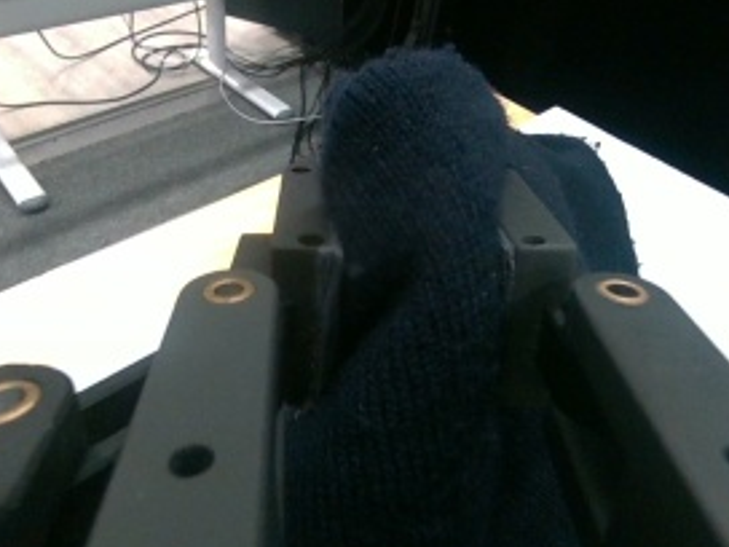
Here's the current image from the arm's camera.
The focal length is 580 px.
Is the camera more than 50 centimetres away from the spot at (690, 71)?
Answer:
yep
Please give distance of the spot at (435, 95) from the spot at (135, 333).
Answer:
35.3 centimetres
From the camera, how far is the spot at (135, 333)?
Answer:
39.5 centimetres
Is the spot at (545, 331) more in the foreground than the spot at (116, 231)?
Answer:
yep
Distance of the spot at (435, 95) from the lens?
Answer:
9.4 centimetres
